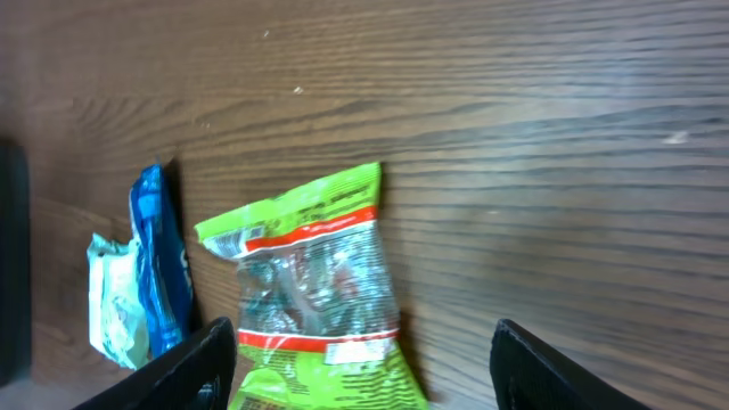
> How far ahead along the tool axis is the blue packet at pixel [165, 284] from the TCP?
179 mm
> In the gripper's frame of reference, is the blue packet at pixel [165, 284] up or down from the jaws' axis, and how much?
down 118 mm
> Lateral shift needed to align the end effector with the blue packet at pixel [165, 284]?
left 165 mm
